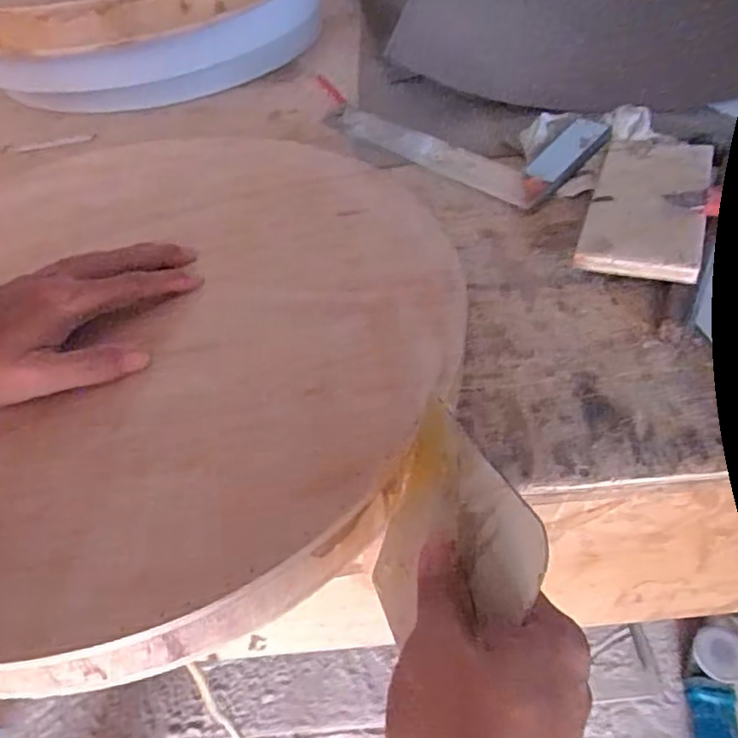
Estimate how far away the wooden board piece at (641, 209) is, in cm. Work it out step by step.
Edges: (652, 142), (635, 277)
True size ~ 11.1 cm
Size in the image = sqrt((652 - 635)**2 + (277 - 142)**2) = 136 px
Focal length ~ 630 px
Depth = focal length * true size / size in the image = 630 * 11.1 / 136 = 51.4 cm
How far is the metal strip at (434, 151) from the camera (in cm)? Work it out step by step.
Edges: (342, 115), (525, 192)
True size ~ 20.5 cm
Size in the image = sqrt((525 - 342)**2 + (192 - 115)**2) = 199 px
Depth = focal length * true size / size in the image = 630 * 20.5 / 199 = 64.9 cm
